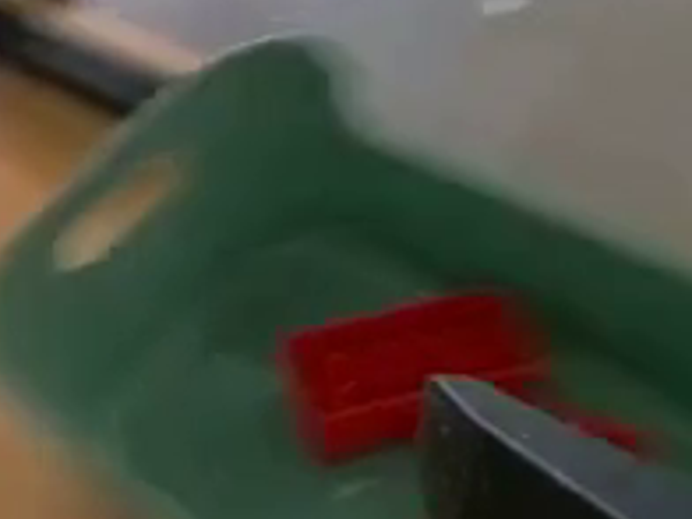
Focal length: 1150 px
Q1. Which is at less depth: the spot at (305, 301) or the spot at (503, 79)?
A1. the spot at (305, 301)

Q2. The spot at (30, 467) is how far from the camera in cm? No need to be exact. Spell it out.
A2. thirty-six centimetres

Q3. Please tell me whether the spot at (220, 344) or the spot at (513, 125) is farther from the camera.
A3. the spot at (513, 125)

